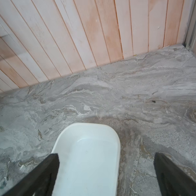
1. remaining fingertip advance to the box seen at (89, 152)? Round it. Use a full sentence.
The fingertips would draw even with the box seen at (89, 152) after a forward move of 15 cm.
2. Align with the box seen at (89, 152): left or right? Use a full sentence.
To center on the box seen at (89, 152), the arm must translate left.
